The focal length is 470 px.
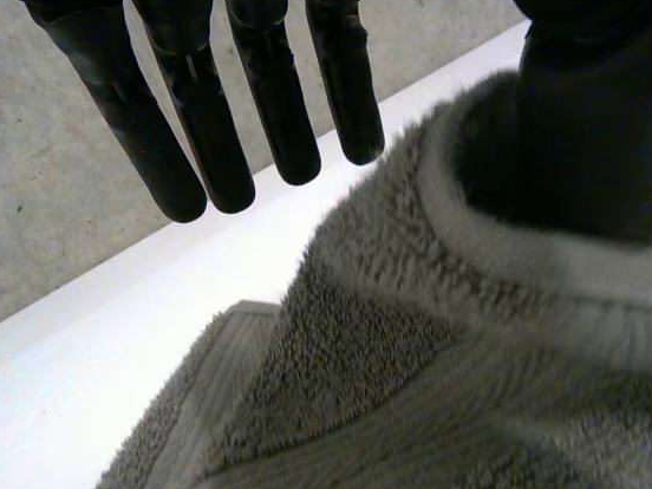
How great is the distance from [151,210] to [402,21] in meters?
0.459

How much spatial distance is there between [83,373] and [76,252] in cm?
26.0

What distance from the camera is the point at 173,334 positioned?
13.00 inches

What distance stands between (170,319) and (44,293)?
0.290 meters

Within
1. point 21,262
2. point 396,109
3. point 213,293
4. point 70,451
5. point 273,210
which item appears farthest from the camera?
point 396,109

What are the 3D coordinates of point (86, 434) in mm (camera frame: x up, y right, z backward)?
(-114, -144, -278)

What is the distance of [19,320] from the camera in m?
0.507

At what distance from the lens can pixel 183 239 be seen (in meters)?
0.510

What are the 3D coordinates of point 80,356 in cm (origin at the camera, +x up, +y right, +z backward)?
(-8.8, -19.4, -36.6)

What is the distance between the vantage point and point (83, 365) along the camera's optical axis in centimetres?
35.0

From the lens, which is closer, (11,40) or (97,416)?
(97,416)

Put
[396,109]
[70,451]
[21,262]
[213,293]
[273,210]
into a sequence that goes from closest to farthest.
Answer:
[70,451] < [213,293] < [273,210] < [21,262] < [396,109]

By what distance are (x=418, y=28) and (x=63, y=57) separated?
495 millimetres

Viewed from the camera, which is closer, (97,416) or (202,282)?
(97,416)

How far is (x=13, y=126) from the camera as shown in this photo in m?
0.499

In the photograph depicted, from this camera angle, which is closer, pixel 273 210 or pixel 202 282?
pixel 202 282

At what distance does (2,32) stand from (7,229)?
0.685ft

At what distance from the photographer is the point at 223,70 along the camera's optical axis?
590 millimetres

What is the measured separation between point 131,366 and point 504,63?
59.5 cm

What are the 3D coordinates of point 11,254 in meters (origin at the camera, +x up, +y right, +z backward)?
(-0.011, -0.356, -0.522)

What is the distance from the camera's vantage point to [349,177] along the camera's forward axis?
44.3 cm

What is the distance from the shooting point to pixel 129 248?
572mm

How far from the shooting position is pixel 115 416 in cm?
27.9
